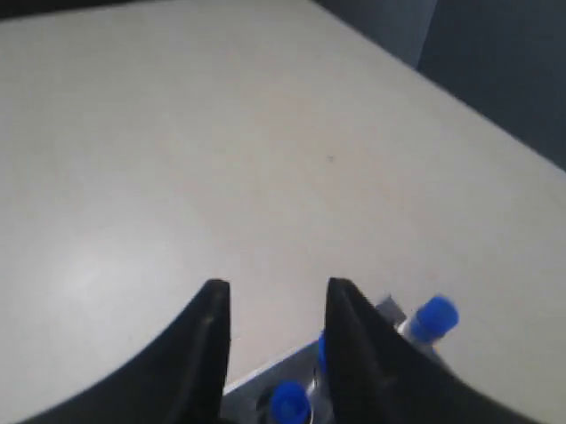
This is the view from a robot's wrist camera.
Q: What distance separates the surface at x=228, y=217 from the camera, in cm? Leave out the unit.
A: 35.2
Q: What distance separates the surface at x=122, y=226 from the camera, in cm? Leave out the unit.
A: 33.6
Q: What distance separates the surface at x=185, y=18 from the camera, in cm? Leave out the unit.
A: 61.0
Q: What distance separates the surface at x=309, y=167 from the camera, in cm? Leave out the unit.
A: 40.4
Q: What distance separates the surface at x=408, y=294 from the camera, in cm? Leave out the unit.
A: 31.5
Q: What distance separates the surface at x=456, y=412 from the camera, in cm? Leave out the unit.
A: 6.4
